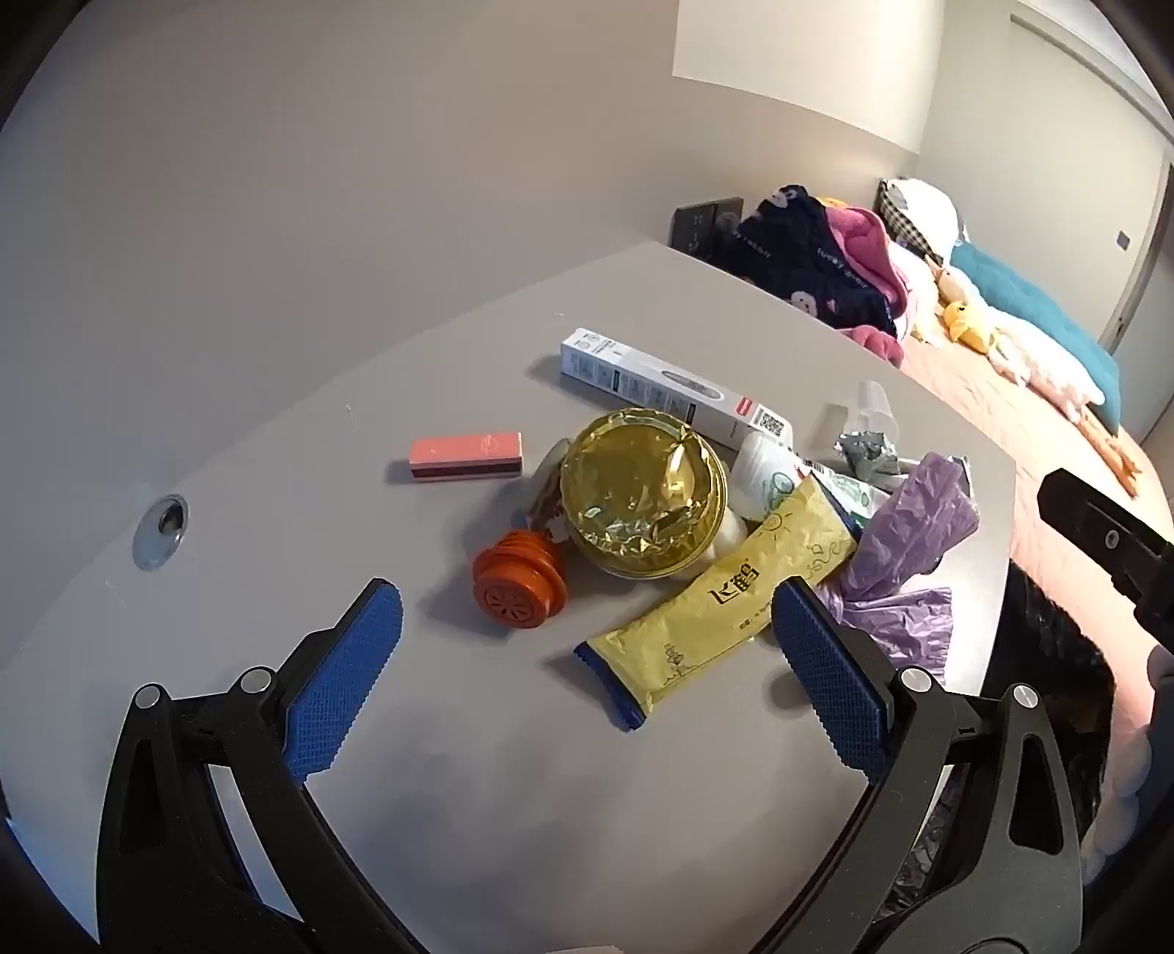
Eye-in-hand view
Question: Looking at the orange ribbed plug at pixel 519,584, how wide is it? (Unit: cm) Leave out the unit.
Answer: 4.3

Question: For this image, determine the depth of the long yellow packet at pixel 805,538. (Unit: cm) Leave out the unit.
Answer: 19.3

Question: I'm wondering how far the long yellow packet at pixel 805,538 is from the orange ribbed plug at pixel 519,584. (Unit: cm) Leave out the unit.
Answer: 13.1

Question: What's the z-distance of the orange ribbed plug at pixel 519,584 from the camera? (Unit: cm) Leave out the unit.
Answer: 17.9

